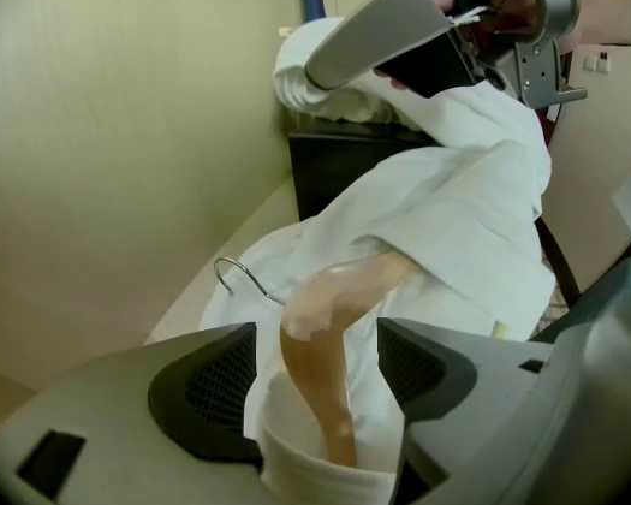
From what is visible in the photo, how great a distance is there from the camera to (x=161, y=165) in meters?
0.203

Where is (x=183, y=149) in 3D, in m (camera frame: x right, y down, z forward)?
(-0.213, -0.159, 0.225)

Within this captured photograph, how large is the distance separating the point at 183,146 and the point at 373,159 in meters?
0.300

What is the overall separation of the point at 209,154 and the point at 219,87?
0.126 meters

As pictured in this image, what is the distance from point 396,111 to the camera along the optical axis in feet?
0.737

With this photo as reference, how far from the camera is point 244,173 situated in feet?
1.245

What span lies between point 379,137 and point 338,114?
11.1 cm

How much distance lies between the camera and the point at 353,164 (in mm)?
255

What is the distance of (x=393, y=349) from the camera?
74 millimetres

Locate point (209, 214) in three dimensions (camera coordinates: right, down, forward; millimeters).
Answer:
(-211, -72, 328)

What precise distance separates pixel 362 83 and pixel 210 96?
0.250m

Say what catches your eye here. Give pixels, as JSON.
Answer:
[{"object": "metal hook", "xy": [246, 272]}, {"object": "robe", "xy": [464, 205]}, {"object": "rolled collar", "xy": [313, 487]}]

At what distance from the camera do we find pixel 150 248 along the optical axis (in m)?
0.231

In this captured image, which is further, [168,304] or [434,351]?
[168,304]

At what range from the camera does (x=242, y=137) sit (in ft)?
1.074

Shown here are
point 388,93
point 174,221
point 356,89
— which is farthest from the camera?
point 174,221

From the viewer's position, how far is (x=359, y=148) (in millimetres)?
235

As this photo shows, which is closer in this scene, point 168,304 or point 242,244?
point 168,304
